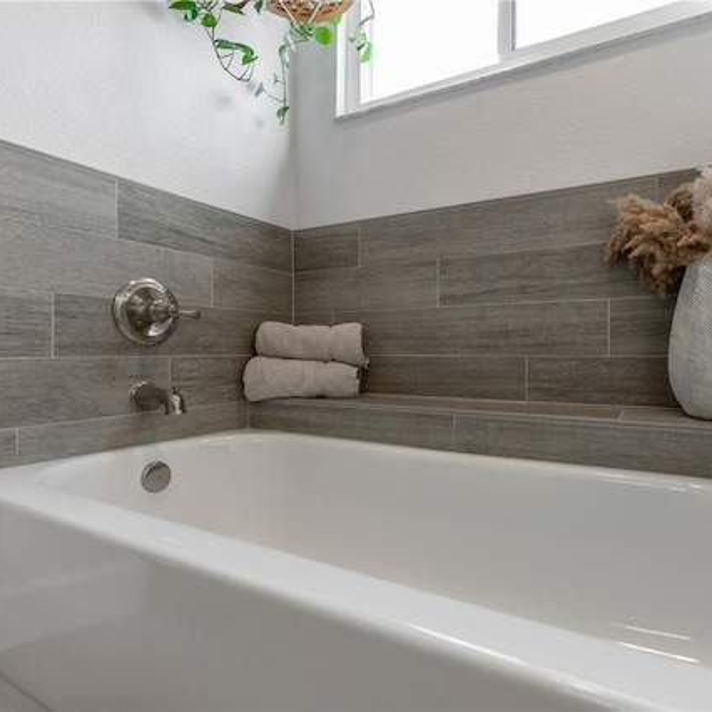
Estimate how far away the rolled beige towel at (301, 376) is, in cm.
158.1
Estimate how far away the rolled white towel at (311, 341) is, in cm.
162.2
